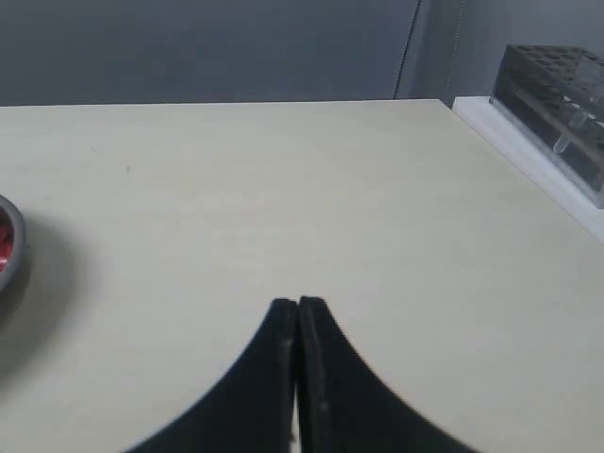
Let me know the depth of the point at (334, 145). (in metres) 0.572 m
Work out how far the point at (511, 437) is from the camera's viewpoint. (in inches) 11.0 in
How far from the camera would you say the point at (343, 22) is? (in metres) 0.916 m
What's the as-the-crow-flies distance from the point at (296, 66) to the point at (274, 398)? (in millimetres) 925 mm
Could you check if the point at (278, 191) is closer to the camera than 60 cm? yes
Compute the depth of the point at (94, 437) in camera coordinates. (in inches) 10.5 in
